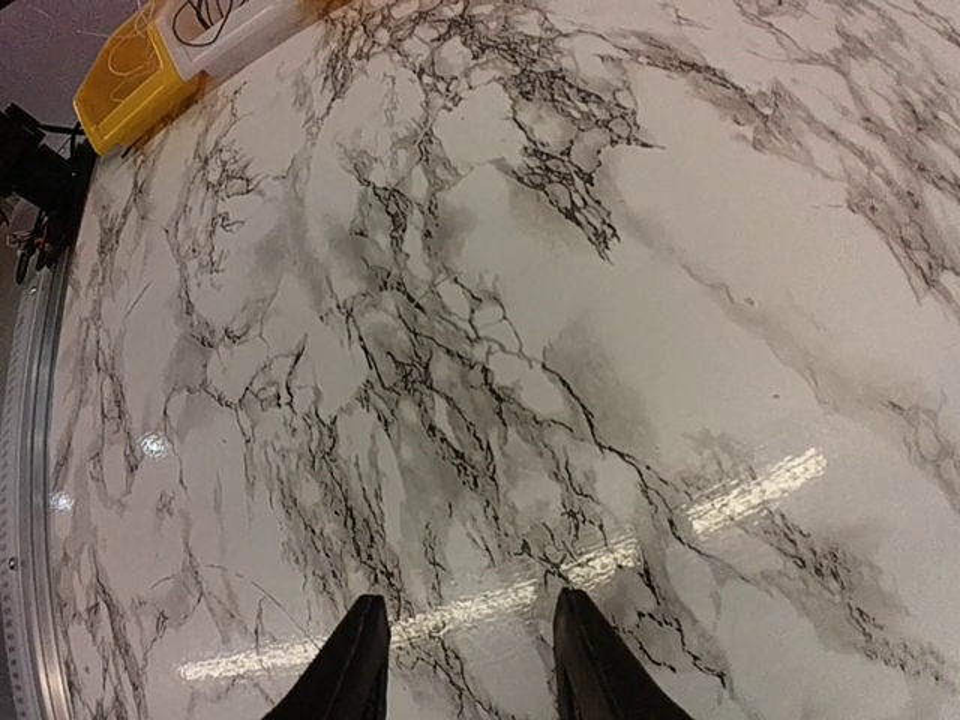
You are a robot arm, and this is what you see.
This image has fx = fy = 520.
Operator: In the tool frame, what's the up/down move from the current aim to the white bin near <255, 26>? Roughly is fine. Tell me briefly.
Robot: Estimate: 18 centimeters up.
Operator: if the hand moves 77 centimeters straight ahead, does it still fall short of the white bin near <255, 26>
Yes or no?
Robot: no
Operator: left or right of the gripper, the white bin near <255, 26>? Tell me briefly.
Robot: Left.
